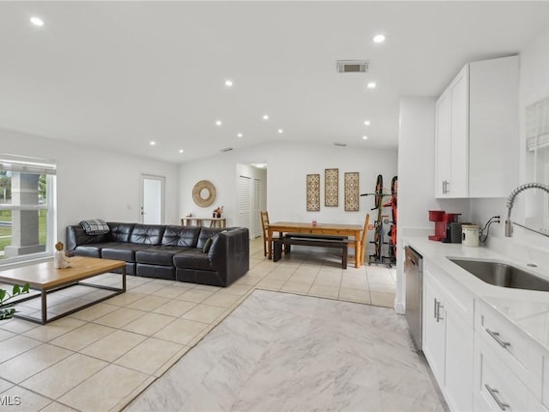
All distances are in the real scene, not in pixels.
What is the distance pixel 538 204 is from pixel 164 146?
20.7 feet

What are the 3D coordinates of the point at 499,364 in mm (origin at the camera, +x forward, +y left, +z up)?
(1082, -879, -620)

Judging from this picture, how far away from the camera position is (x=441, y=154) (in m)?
2.85

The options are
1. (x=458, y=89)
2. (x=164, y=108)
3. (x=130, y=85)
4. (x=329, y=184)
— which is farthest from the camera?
(x=329, y=184)

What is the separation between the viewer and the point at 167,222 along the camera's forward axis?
25.3 ft

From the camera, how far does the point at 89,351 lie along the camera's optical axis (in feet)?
6.98

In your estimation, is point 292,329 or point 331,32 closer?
point 331,32

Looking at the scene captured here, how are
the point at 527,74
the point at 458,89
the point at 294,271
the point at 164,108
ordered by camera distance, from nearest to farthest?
1. the point at 527,74
2. the point at 458,89
3. the point at 164,108
4. the point at 294,271

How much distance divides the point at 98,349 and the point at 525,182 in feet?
11.8

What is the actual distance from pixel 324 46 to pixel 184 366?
291 centimetres

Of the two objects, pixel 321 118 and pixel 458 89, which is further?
pixel 321 118

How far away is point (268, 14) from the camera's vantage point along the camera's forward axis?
2005 millimetres

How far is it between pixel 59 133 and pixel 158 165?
2.89 metres

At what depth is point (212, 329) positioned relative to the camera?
8.43 feet

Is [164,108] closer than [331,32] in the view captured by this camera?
No

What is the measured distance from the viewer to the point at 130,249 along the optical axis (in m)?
4.31

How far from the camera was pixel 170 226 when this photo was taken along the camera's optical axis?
15.9 ft

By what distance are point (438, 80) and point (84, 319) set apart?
4.40m

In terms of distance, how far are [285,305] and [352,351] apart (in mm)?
1083

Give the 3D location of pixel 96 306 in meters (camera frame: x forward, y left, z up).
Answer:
(3.03, 2.11, -1.18)

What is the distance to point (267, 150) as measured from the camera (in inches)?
276

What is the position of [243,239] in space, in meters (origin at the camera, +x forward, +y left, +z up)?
(4.31, 0.52, -0.54)

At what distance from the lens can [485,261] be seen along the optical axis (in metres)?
1.99
